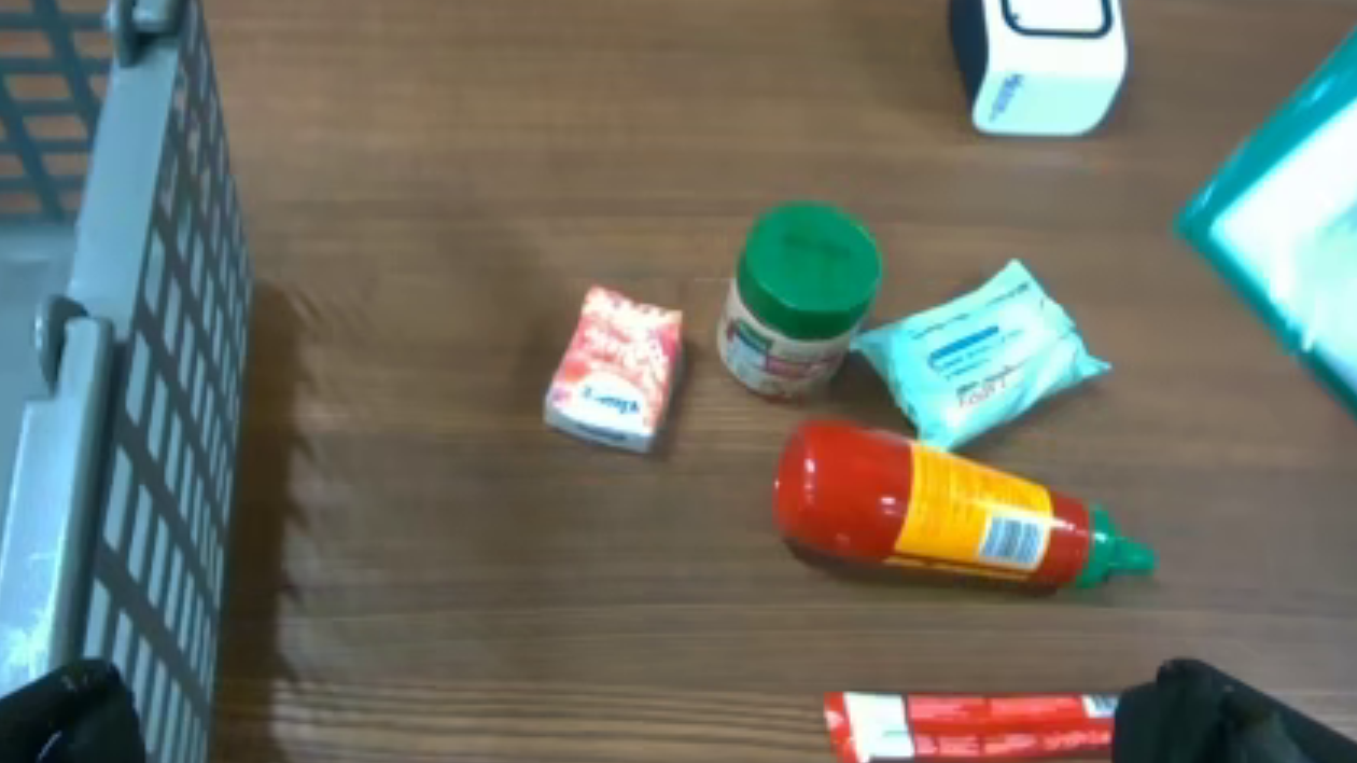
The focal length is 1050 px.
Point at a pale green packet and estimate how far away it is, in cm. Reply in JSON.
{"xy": [983, 354], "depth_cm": 54.0}
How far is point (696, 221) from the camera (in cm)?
60.7
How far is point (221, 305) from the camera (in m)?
0.411
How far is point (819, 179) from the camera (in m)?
0.635
